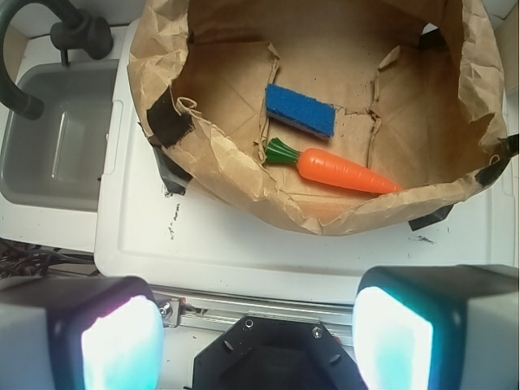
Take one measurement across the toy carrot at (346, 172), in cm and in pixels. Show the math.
Actual size ~ 12.8 cm
Endpoints: (266, 152), (401, 187)
Size in pixels = sqrt((401 - 266)**2 + (187 - 152)**2) = 139 px
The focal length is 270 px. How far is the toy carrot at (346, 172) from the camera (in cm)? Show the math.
Distance from the camera = focal length * actual size / size in pixels = 270 * 12.8 / 139 = 24.9 cm
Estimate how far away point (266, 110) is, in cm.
26.0
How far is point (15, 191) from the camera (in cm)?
32.2
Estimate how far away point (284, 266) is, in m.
0.25
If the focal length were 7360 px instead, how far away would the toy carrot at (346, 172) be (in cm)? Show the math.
Distance from the camera = focal length * actual size / size in pixels = 7360 * 12.8 / 139 = 677.8 cm
